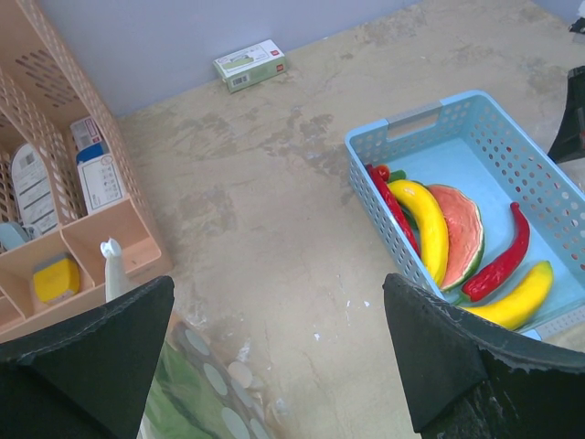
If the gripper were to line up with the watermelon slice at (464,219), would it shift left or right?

Compared with the jaws, the watermelon slice at (464,219) is off to the right.

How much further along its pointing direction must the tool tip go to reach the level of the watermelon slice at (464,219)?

The remaining forward travel before the fingers are even with the watermelon slice at (464,219) is 8.3in.

